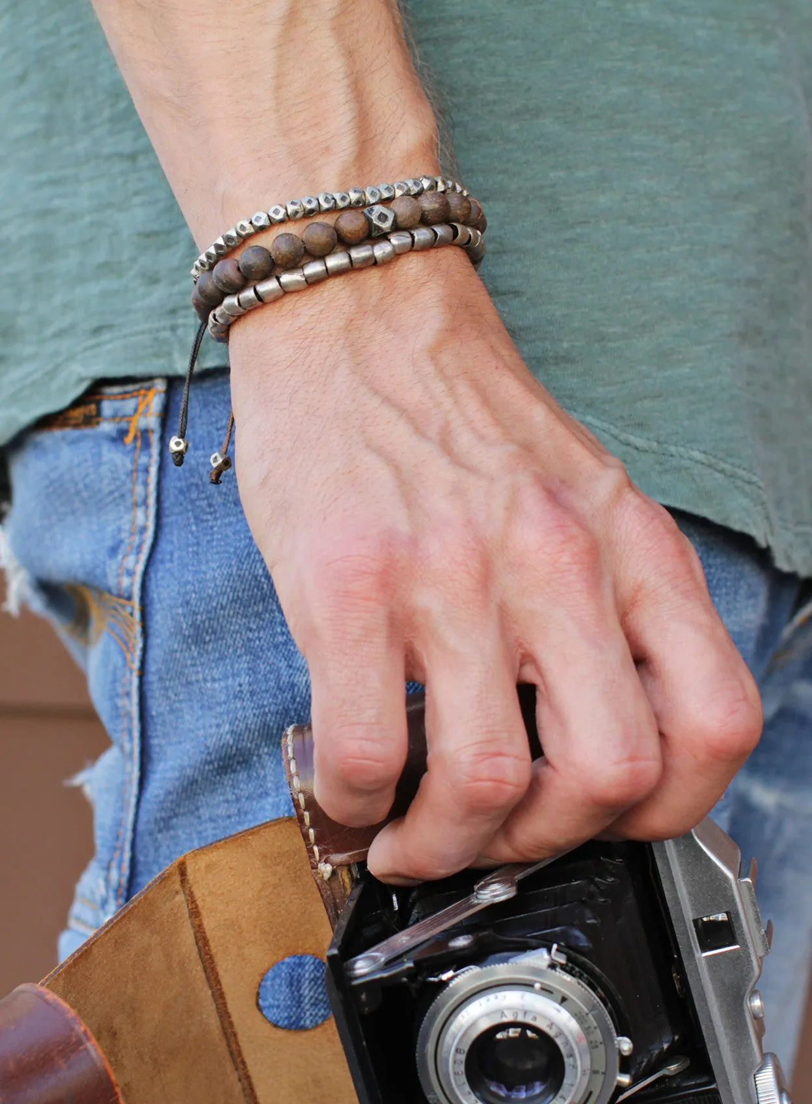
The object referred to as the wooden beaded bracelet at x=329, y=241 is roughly 6.7 cm long.
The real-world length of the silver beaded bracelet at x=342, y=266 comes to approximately 6.3 cm.
